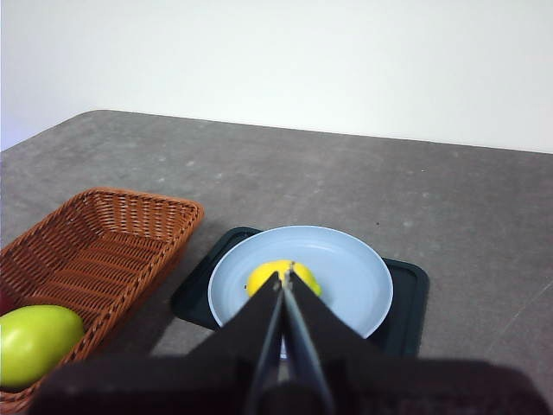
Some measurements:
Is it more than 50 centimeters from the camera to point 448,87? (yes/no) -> yes
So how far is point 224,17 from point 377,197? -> About 46.9 centimeters, straight-line.
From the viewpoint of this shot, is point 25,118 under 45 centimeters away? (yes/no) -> no
